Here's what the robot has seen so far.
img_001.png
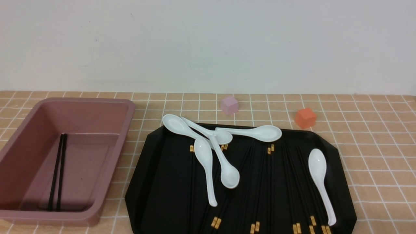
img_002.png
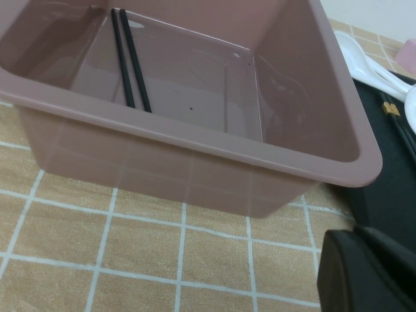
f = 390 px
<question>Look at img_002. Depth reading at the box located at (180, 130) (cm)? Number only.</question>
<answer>18.4</answer>
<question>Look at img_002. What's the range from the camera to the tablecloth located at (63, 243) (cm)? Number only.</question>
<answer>22.1</answer>
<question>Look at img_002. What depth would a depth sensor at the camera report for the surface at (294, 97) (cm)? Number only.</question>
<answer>32.4</answer>
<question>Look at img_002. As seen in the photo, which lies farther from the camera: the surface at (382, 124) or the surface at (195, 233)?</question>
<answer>surface at (382, 124)</answer>
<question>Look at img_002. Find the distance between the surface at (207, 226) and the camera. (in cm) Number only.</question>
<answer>26.2</answer>
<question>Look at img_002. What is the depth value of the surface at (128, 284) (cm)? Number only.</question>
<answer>21.7</answer>
